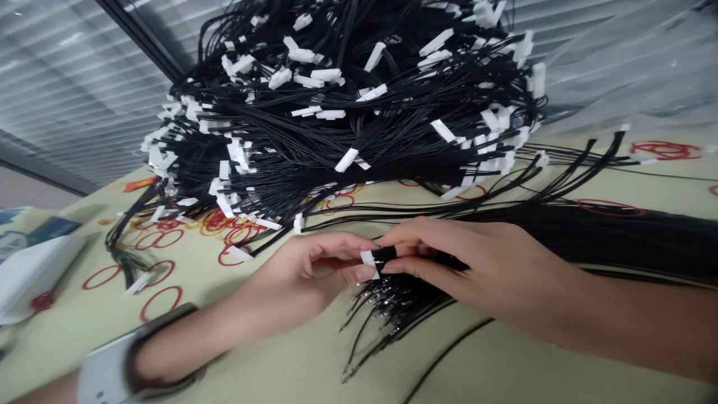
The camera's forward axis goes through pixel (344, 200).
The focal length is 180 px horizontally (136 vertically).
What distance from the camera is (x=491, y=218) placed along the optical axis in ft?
0.532

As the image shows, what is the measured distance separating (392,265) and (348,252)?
43 mm

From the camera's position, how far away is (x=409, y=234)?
97 mm

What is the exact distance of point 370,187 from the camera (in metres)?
0.251

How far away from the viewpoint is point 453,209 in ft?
0.634

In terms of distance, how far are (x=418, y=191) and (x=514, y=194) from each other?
9.8 cm

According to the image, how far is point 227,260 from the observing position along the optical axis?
0.197 meters

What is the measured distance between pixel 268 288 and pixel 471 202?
21.9 cm

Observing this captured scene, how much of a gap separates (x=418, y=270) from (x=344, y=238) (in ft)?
0.188

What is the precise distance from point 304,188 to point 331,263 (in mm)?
116

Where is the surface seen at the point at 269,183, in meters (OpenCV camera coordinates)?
(-0.086, -0.026, 0.203)

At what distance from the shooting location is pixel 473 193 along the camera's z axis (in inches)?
8.08

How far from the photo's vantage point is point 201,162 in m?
0.276

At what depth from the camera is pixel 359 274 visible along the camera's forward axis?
0.130m

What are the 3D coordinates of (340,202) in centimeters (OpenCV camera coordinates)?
(-0.6, 0.2, 23.8)

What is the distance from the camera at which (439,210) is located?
0.195 m

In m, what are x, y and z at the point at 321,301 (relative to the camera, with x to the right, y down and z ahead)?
(-0.014, 0.079, 0.105)
